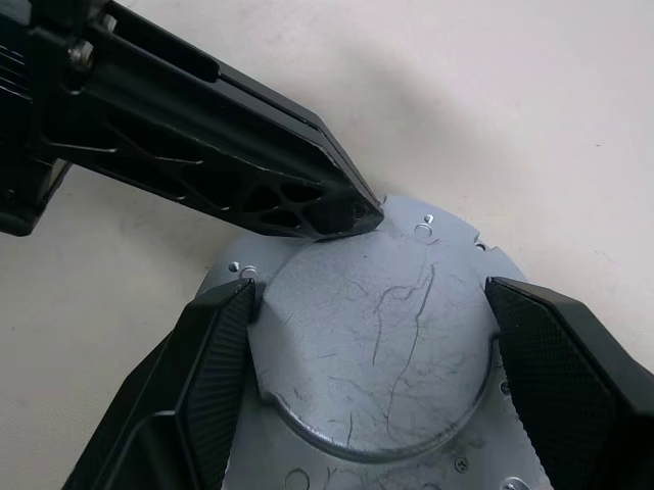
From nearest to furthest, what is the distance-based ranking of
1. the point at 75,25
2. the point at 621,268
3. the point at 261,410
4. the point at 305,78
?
1. the point at 75,25
2. the point at 261,410
3. the point at 621,268
4. the point at 305,78

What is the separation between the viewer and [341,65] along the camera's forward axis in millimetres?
187

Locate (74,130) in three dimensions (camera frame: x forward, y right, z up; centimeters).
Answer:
(6.9, -4.2, 2.0)

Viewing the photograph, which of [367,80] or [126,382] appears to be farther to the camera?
[367,80]

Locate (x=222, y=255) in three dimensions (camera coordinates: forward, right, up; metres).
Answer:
(0.103, -0.025, -0.003)

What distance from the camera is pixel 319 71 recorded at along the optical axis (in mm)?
184

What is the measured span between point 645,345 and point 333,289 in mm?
110

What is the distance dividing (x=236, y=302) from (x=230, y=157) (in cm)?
3.0

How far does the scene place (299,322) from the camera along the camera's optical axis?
92 mm

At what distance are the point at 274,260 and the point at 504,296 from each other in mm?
54

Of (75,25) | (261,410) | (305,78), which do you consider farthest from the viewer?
(305,78)

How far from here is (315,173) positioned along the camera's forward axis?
84 mm

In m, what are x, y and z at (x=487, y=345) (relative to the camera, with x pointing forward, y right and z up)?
(0.091, 0.038, -0.023)

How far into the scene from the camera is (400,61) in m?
0.192

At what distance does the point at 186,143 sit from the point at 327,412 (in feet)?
0.195

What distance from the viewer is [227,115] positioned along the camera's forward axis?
74mm

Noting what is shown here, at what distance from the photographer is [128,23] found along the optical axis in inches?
2.90

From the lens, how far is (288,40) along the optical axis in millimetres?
193

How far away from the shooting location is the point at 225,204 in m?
0.083

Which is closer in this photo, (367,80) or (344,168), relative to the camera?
(344,168)

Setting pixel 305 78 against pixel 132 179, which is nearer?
pixel 132 179

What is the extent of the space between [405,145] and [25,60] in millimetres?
132
